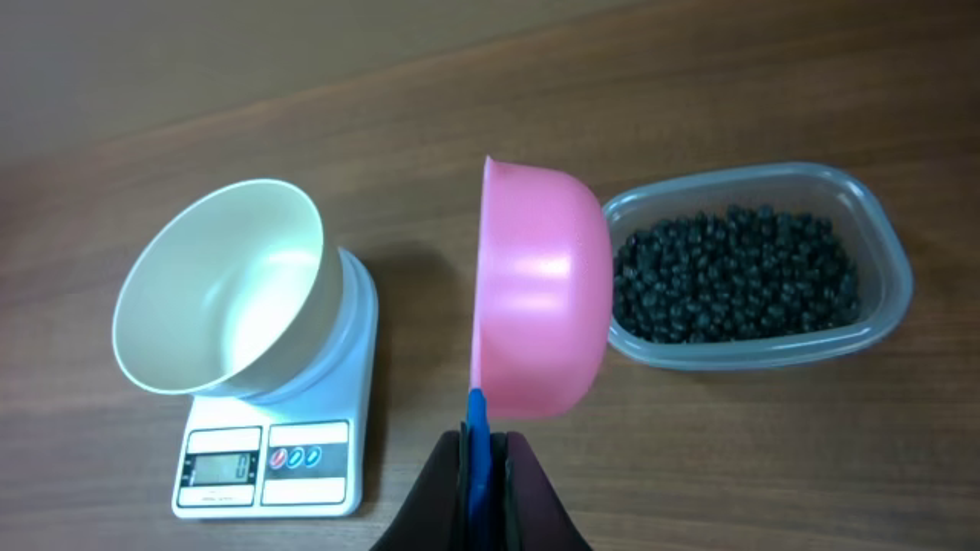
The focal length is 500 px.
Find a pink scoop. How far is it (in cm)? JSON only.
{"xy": [542, 314], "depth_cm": 10.1}
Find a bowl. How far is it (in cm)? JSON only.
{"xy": [798, 185], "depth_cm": 29.6}
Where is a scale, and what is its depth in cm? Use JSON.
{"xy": [270, 464], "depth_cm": 35.4}
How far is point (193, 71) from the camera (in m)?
0.582
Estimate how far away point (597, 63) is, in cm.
48.4
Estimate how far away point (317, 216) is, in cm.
33.9
